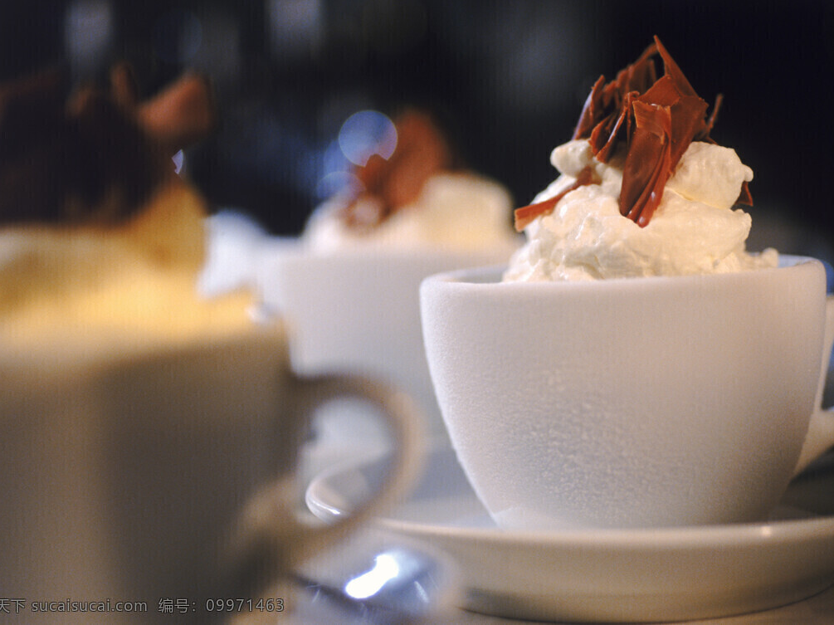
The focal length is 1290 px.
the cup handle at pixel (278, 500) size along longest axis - 0.050 meters
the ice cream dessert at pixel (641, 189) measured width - 0.063 meters
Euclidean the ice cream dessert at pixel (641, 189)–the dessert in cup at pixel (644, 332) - 0.042 meters
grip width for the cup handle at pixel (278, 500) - 0.021 meters
